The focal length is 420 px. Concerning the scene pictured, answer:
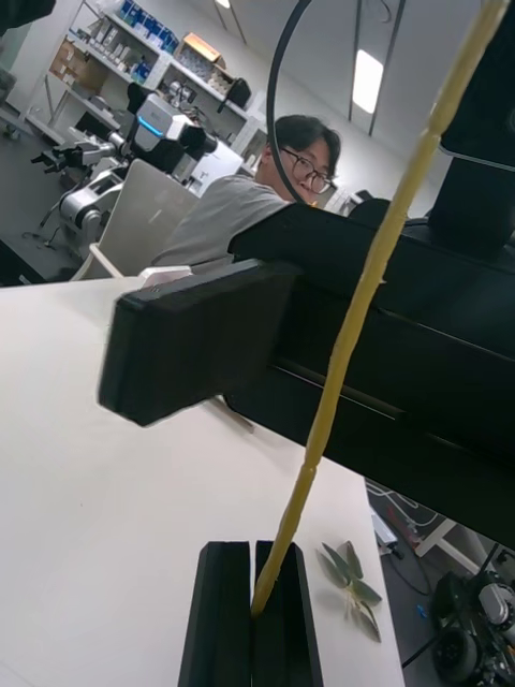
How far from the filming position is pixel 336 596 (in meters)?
0.523

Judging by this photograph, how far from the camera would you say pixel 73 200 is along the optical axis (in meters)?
2.108

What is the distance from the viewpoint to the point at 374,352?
11.2 cm

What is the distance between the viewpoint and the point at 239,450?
26.62 inches

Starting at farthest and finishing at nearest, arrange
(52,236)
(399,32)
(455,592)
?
(399,32)
(52,236)
(455,592)

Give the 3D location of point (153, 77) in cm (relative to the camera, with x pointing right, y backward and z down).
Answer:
(-123.8, -510.6, -326.3)

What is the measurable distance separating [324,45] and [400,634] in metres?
5.013

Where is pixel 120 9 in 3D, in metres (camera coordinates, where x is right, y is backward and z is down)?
(-1.586, -4.913, -3.958)

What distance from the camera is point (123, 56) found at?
16.675 feet

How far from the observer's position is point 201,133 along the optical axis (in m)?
2.123

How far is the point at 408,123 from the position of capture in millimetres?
4729

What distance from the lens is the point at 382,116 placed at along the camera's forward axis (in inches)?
194.38

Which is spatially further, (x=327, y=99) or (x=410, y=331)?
(x=327, y=99)

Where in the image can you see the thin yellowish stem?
(355, 322)

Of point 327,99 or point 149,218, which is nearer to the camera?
point 149,218

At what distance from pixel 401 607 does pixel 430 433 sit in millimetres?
2484

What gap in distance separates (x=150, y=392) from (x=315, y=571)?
0.551 metres

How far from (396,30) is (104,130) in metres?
3.613
